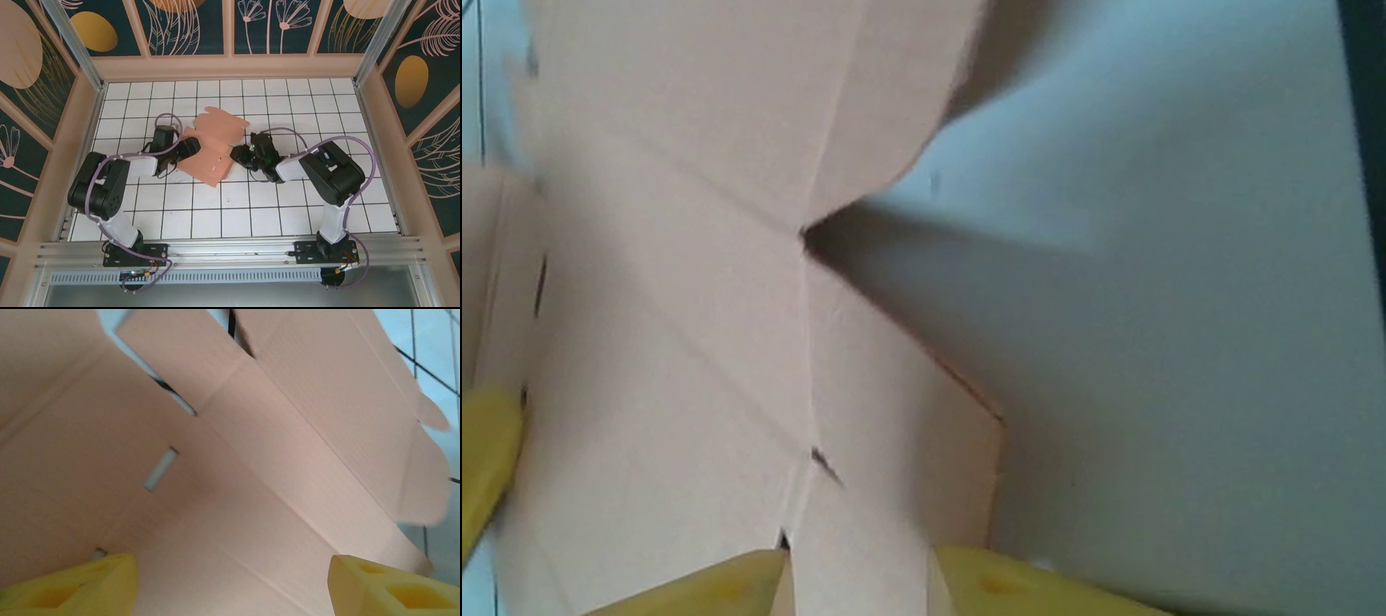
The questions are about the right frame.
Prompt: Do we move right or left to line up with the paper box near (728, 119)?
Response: Left

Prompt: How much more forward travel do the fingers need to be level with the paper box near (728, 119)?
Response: ~8.8 cm

